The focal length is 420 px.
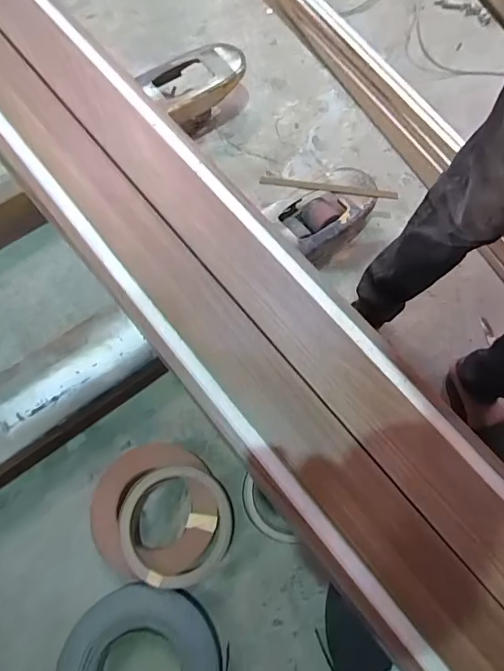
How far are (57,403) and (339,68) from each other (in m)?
1.282

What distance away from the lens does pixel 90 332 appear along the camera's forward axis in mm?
846

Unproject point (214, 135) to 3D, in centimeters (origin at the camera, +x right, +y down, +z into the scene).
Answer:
(-10.9, -57.8, 120.7)

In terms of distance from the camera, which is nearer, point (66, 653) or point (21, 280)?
point (66, 653)

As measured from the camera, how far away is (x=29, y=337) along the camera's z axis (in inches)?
37.90

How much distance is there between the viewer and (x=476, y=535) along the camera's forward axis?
1.593 ft

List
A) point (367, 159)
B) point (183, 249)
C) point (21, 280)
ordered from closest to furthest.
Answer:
point (183, 249)
point (21, 280)
point (367, 159)

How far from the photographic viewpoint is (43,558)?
78.9 cm

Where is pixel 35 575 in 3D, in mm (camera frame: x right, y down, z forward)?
(-401, 446, 774)

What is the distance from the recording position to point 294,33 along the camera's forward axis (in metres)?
1.378

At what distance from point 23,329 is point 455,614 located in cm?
96.7

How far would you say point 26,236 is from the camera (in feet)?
3.474

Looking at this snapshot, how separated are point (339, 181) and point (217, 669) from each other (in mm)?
1020

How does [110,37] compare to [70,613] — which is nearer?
[70,613]

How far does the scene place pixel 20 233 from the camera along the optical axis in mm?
1043

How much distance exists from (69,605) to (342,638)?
47.8cm

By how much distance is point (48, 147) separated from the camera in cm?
68.9

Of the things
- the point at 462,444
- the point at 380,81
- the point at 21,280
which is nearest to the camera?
the point at 462,444

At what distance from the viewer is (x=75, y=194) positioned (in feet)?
2.148

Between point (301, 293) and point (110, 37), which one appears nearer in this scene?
point (301, 293)

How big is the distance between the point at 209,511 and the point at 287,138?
3.338ft

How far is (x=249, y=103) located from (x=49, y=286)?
0.791 meters

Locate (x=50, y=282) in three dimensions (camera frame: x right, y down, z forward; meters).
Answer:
(-0.485, -0.129, 1.006)
